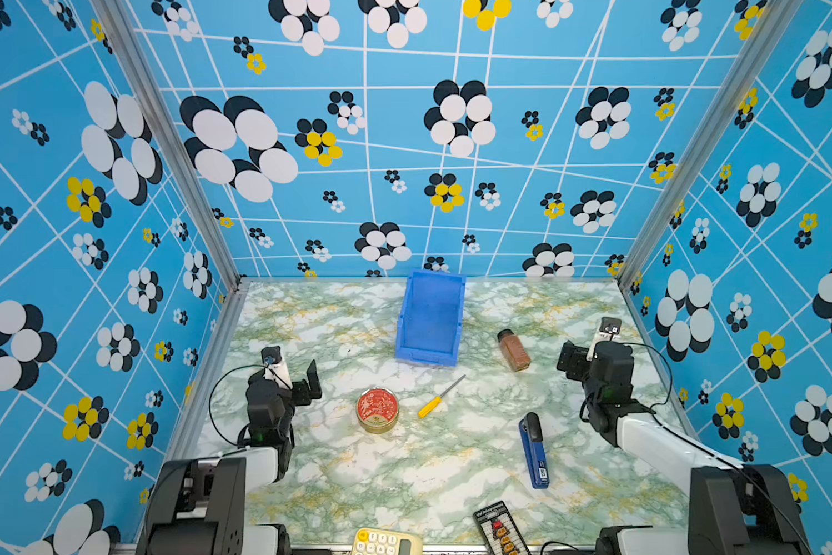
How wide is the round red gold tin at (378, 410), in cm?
11.1
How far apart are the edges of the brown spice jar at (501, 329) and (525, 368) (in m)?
0.120
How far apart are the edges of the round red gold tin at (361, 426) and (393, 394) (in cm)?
10.2
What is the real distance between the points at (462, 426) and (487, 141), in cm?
65.8
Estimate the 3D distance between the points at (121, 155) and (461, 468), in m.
0.928
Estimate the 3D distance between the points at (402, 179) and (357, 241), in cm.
23.6
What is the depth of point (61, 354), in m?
0.648
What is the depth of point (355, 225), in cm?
112.7
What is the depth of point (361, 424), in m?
0.918
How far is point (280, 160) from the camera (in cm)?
97.6
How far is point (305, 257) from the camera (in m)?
1.212
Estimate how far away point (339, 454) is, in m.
0.893
